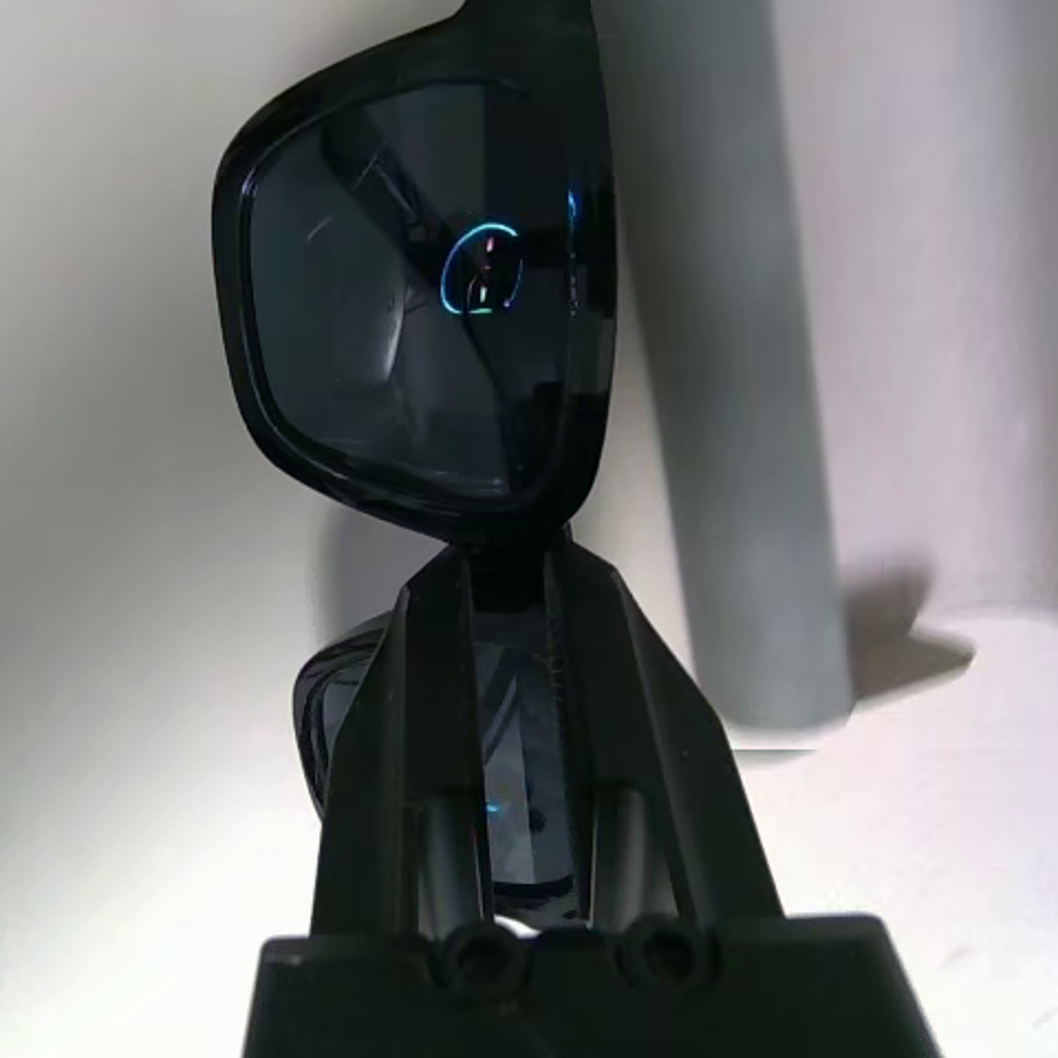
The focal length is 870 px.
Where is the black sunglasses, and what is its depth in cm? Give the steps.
Location: (417, 311)
Edges: (217, 283), (616, 271)
Size in pixels = sqrt((616 - 217)^2 + (283 - 271)^2) = 399 px
Actual size ≈ 5.5 cm
Depth = focal length * actual size / size in pixels = 870 * 5.5 / 399 = 12.0 cm
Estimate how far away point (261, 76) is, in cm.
15.6
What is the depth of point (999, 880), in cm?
22.7
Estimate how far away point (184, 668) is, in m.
0.171
